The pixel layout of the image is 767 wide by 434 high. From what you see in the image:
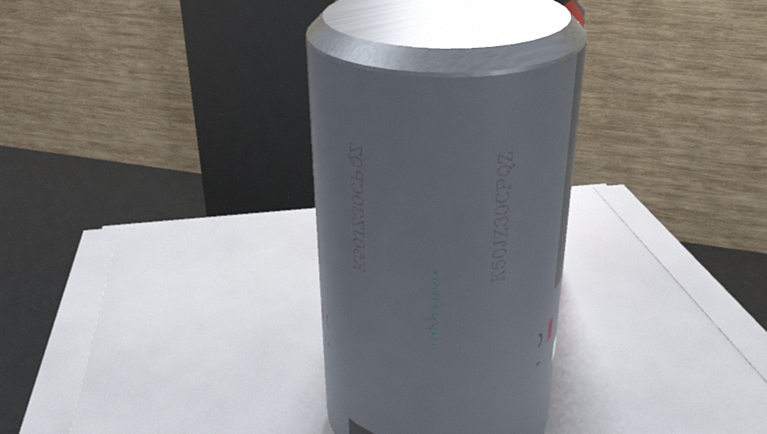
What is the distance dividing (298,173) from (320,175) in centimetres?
220.7

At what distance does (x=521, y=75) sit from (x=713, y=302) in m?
0.171

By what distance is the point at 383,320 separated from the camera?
20.3 centimetres

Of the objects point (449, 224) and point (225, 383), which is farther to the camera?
point (225, 383)

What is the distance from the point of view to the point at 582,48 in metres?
0.188

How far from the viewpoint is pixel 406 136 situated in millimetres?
179

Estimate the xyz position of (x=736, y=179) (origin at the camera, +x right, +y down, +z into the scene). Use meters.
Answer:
(1.165, -0.124, 2.763)

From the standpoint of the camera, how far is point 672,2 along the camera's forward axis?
2.582 m

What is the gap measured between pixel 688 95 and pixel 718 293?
2565 millimetres

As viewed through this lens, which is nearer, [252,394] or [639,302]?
[252,394]

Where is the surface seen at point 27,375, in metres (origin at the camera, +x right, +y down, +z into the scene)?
(-0.980, 0.437, 2.307)

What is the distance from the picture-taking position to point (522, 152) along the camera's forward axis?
183mm

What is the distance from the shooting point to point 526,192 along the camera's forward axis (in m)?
0.188

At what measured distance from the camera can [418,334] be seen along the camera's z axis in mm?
202

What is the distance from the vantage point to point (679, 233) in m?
2.912

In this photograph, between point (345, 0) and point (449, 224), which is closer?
point (449, 224)

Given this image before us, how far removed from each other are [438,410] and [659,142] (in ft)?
9.021

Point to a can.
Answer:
[442,209]
